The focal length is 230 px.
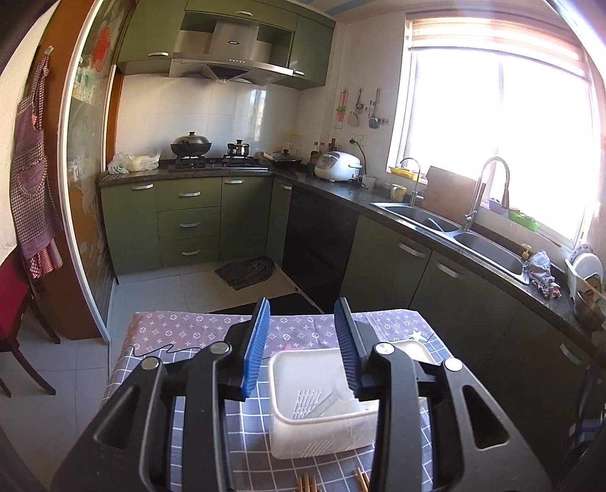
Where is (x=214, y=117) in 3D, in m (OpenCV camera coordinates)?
(-0.759, -1.138, 1.710)

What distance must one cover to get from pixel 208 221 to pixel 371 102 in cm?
152.4

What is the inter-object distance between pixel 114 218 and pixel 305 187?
129.5 centimetres

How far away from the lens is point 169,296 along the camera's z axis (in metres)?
1.407

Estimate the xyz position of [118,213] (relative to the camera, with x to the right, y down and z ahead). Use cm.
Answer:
(-120.1, -22.6, 117.9)

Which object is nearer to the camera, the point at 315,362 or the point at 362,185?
the point at 315,362

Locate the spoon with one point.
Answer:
(328, 402)

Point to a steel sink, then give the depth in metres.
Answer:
[489,252], 0.855 metres

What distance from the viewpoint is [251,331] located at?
0.310 ft

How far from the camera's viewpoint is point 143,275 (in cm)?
148.0

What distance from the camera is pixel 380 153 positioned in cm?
152.5

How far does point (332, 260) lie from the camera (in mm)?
1287

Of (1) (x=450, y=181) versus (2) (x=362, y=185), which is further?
(2) (x=362, y=185)

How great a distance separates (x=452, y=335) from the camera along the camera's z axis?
2.312 ft

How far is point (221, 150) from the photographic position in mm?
1876

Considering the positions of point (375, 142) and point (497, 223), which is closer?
point (497, 223)

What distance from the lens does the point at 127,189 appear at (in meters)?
1.157

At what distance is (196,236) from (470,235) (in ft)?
5.707

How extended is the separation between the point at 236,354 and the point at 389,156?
1.672 metres

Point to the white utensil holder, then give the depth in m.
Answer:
[322, 432], 0.133 m
